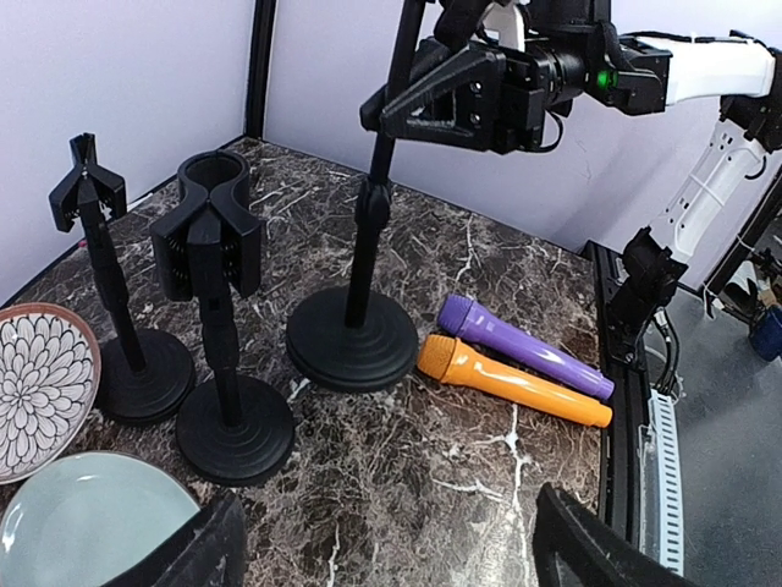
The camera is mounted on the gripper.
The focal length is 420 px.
### If the arm jogs its gripper a bit to the right in the camera image, does that move it toward or away from the purple microphone?
toward

### Which answer, left or right, is the true side of the gripper where the purple microphone sits in the camera view?
right

